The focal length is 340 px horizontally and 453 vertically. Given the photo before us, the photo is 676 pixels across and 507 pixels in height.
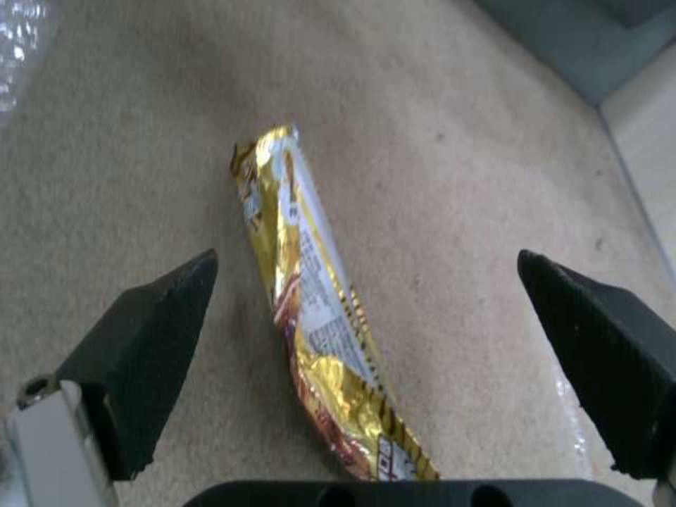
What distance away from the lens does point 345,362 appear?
0.19m

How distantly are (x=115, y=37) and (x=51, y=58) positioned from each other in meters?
0.04

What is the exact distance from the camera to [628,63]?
658mm

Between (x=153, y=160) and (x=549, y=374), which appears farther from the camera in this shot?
(x=549, y=374)

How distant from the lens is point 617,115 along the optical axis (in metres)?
0.71

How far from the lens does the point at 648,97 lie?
66.9 cm

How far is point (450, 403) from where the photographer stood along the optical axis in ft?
0.79

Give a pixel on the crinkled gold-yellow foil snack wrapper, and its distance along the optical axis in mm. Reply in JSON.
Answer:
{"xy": [320, 302], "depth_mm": 195}

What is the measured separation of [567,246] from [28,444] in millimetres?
496

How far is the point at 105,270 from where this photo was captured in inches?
6.28

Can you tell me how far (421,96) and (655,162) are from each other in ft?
1.92

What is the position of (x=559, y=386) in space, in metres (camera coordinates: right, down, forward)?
(0.200, 0.091, 0.311)

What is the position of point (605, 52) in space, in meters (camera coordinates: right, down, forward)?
(0.495, -0.281, 0.633)

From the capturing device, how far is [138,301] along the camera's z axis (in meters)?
0.08

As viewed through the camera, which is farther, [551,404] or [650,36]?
[650,36]

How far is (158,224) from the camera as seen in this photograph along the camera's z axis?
178 mm

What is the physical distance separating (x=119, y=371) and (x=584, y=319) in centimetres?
11.0

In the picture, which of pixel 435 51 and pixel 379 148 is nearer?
pixel 379 148
